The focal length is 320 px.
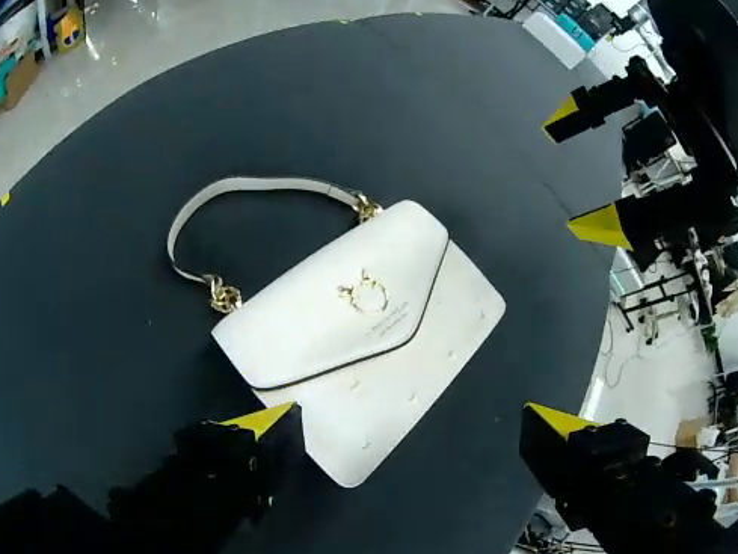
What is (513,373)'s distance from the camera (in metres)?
0.314

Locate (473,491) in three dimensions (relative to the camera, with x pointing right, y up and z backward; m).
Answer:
(0.096, -0.210, -0.250)

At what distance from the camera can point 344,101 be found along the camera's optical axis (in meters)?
0.363

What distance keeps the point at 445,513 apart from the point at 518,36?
4.542 feet

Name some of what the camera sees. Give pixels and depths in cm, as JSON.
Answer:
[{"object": "white bag", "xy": [358, 323], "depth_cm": 21.4}]

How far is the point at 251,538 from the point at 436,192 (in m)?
0.394

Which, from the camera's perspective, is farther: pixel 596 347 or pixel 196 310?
pixel 596 347

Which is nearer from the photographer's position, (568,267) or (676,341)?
(568,267)

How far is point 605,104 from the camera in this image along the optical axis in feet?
0.566

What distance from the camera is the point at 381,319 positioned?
22.1 centimetres

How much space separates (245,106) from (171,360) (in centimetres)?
27.3

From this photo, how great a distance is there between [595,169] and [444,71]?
0.458 meters

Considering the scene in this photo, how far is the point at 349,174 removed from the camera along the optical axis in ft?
1.064

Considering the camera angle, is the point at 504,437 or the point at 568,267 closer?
the point at 504,437

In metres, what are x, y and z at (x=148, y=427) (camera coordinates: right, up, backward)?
(-0.173, -0.108, -0.180)

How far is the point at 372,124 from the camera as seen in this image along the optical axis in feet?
1.194

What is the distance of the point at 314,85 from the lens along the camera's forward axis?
35.6 cm

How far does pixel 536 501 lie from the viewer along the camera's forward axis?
267mm
